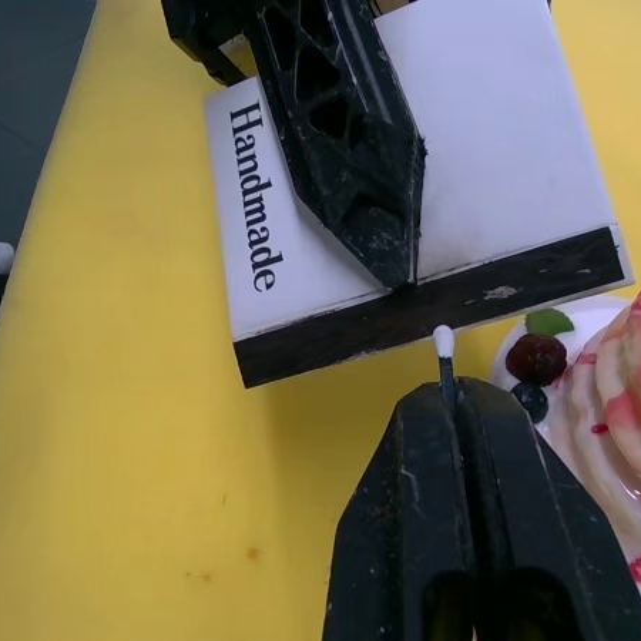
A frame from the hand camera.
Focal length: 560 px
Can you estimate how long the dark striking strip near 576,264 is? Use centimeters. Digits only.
8.1
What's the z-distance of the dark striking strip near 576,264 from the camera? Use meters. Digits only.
0.109
